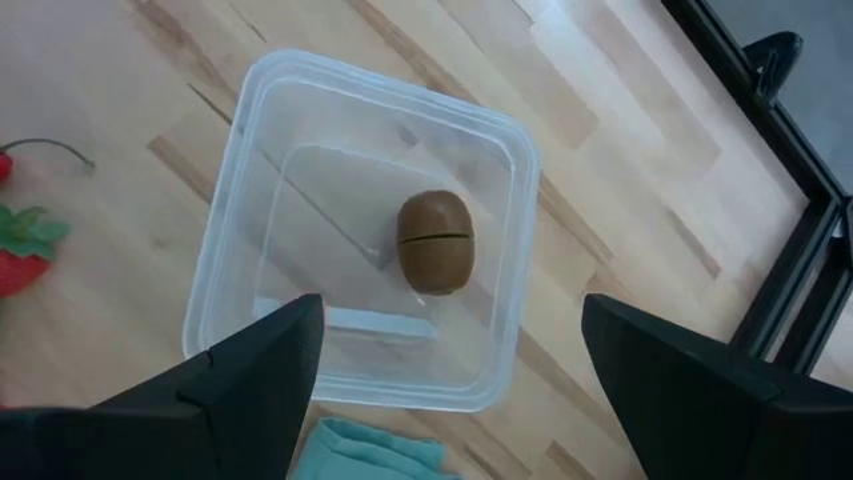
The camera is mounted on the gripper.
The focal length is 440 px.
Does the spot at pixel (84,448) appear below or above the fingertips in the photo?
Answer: Below
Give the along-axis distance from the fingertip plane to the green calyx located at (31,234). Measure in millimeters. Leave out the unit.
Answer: 118
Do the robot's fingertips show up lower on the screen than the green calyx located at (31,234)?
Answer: Yep
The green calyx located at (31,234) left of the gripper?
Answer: Yep
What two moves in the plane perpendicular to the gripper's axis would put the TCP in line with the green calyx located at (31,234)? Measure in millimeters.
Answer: 219 to the left and 21 down
